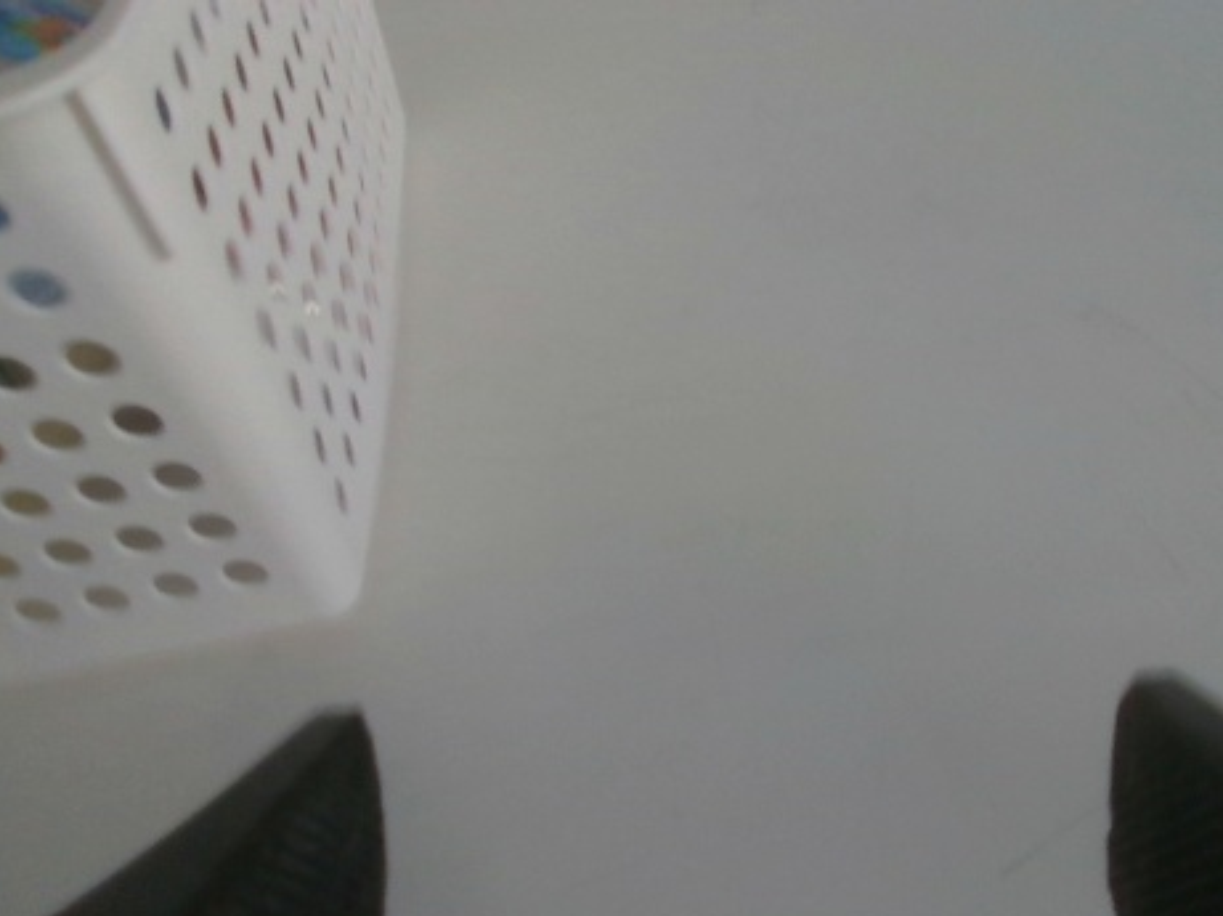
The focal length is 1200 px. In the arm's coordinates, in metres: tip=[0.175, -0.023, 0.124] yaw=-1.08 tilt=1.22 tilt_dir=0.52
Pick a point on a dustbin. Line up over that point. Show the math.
Dustbin: at (165, 349)
Going straight down, the gripper lands: below the image
Offset right in the image ≈ -0.104 m
Offset up in the image ≈ 0.109 m
Image right, in the arm's axes = (cos(yaw), sin(yaw)) = (cos(-1.08), sin(-1.08)) = (0.471, -0.882)
Image up, in the arm's axes = (-sin(yaw), cos(yaw)) = (0.882, 0.471)
Move = offset right × image right + offset up × image up = -0.104 × (0.471, -0.882) + 0.109 × (0.882, 0.471) = (0.047, 0.143) m
Goal = tip + move = (0.175, -0.023) + (0.047, 0.143) = (0.222, 0.120) m
Distance to move = √(0.047² + 0.143²) = 0.151 m
Lined up to begin with (within 0.02 m)? 0.151 ≥ 0.02, so no
